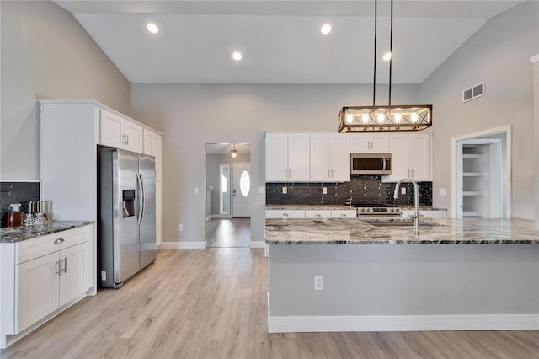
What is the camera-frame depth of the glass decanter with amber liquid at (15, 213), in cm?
260.0
